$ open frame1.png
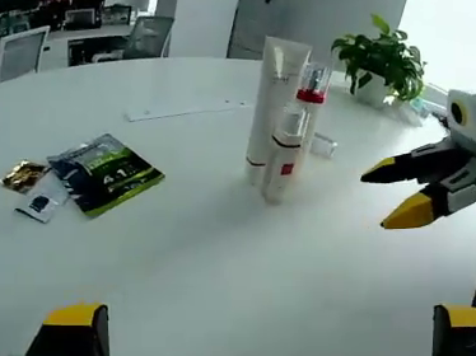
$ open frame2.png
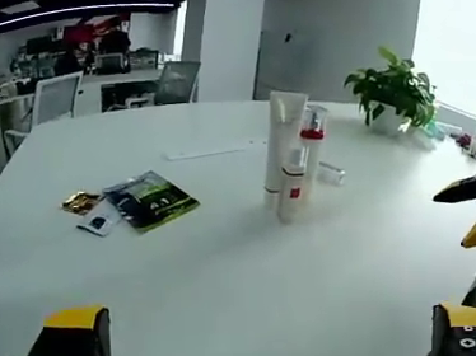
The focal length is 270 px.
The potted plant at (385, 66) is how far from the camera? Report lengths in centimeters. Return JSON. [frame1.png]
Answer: {"answer_cm": 82.0}
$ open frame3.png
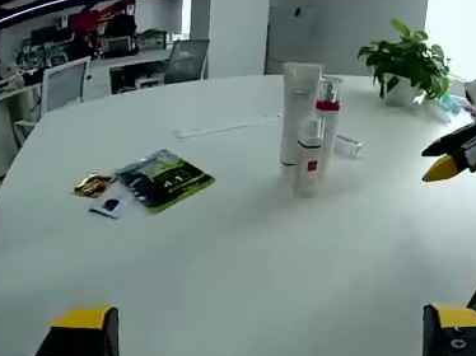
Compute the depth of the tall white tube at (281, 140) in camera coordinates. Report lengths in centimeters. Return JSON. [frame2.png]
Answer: {"answer_cm": 38.4}
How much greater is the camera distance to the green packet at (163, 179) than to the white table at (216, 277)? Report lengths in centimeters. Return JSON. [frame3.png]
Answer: {"answer_cm": 15.8}
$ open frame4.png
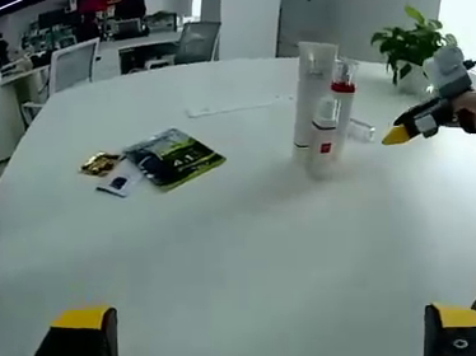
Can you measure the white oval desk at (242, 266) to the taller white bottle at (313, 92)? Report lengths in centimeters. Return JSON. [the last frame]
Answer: {"answer_cm": 24.4}
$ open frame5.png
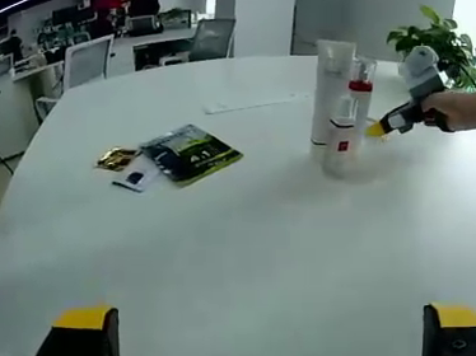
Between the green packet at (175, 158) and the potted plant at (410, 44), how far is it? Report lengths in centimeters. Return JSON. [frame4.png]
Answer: {"answer_cm": 95.7}
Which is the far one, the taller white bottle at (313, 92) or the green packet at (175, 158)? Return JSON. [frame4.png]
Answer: {"answer": "green packet"}
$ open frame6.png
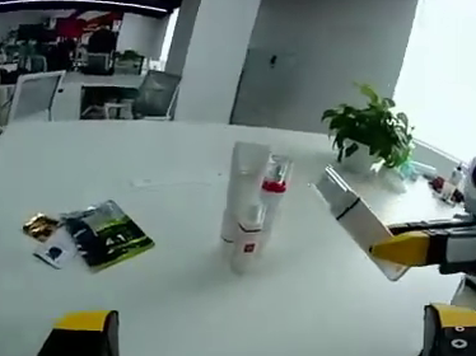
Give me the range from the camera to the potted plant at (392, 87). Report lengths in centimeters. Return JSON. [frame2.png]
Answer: {"answer_cm": 88.8}
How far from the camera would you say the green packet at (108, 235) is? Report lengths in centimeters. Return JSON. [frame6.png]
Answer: {"answer_cm": 39.4}
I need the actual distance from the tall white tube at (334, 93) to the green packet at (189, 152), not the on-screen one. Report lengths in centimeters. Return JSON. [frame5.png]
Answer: {"answer_cm": 23.9}
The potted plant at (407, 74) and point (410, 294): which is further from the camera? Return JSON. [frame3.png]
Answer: {"answer": "potted plant at (407, 74)"}
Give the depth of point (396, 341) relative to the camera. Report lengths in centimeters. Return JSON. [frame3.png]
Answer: {"answer_cm": 18.5}
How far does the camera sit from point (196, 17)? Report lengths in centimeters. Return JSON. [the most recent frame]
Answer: {"answer_cm": 250.0}
